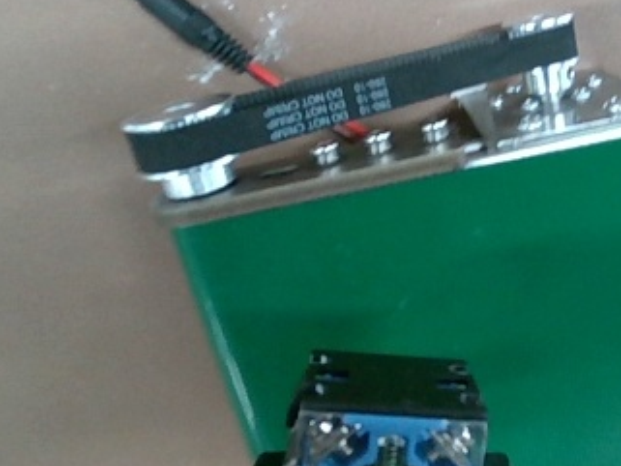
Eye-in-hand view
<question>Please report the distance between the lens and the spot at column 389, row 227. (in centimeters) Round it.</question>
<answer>19 cm</answer>
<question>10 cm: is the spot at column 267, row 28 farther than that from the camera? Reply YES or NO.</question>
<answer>YES</answer>
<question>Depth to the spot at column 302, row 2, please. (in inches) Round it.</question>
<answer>9 in</answer>
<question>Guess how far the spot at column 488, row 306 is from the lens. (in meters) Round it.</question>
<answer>0.20 m</answer>
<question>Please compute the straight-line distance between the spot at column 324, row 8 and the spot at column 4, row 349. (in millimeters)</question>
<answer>167 mm</answer>
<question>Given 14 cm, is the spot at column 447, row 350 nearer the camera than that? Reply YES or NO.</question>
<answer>NO</answer>
